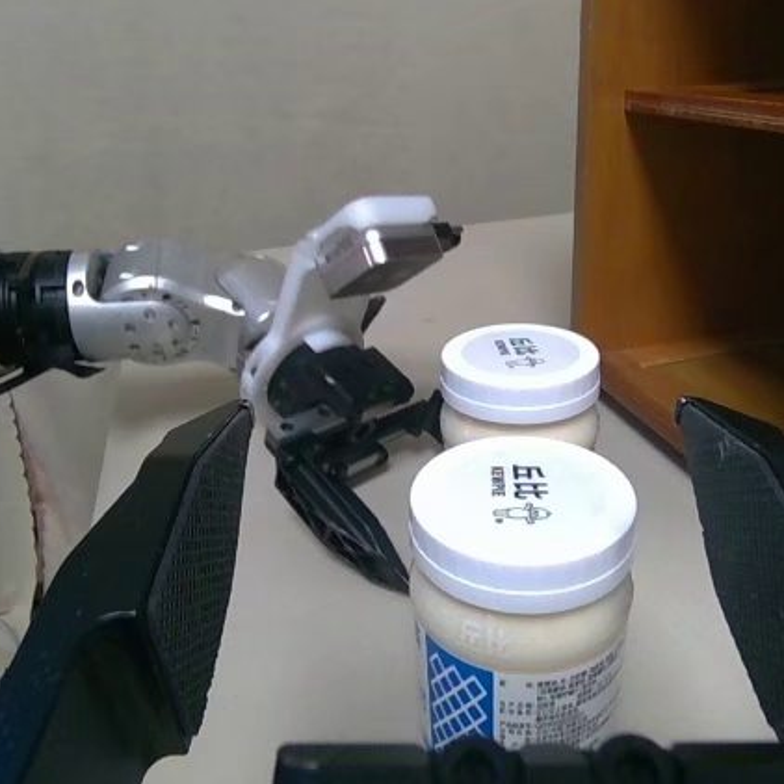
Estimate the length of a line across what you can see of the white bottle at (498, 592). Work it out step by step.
Actual size ~ 5.4 cm
Opposite edges: (411, 592), (630, 592)
Size in the image = 630 - 411 = 219 px
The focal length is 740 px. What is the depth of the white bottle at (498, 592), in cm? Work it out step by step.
Depth = focal length * actual size / size in the image = 740 * 5.4 / 219 = 18.2 cm
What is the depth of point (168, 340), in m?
0.35
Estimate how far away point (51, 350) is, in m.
0.34
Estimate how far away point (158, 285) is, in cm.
34.2
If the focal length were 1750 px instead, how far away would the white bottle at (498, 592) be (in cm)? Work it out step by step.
Depth = focal length * actual size / size in the image = 1750 * 5.4 / 219 = 43.2 cm
